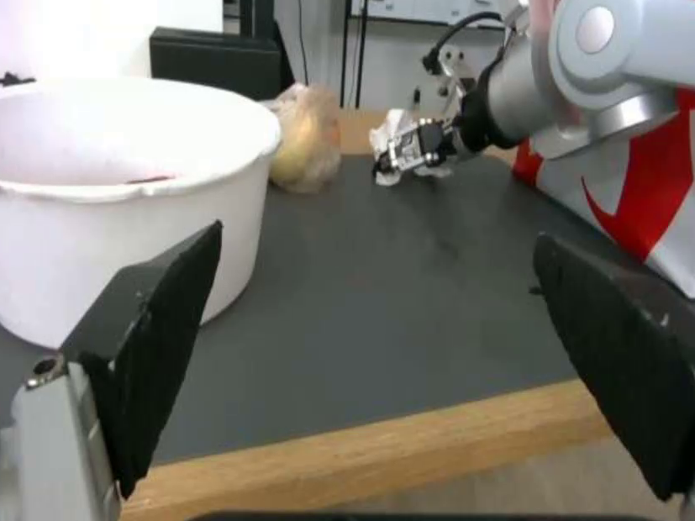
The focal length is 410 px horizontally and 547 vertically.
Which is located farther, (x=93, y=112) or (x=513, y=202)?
(x=513, y=202)

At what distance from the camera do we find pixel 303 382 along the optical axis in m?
0.261

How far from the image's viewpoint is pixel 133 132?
37.7 cm

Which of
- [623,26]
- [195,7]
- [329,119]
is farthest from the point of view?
[195,7]

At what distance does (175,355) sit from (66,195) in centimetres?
12.9

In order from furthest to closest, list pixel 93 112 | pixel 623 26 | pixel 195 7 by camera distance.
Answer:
pixel 195 7 → pixel 93 112 → pixel 623 26

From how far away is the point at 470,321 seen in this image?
0.330 meters

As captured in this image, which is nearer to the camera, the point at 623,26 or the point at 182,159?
the point at 623,26

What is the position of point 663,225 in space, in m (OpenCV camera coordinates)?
(0.298, -0.025, 0.383)

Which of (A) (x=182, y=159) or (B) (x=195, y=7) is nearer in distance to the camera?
(A) (x=182, y=159)

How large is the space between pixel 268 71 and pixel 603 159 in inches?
18.72

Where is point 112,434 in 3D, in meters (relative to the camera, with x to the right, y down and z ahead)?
(-0.045, 0.025, 0.078)

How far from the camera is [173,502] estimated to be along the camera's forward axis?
191 millimetres

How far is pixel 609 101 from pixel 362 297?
21.8 centimetres

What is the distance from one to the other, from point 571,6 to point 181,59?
51.7 centimetres

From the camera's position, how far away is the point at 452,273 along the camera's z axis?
38.1 centimetres

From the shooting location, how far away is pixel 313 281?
34.7 centimetres

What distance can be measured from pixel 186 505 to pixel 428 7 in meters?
3.376

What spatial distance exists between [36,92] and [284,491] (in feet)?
0.999

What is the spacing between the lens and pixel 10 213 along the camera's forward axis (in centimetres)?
19.2

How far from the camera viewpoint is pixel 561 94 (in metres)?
0.329

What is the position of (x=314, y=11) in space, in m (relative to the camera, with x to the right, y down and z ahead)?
(-0.243, -1.380, 2.956)

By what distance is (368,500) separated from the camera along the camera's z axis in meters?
0.231
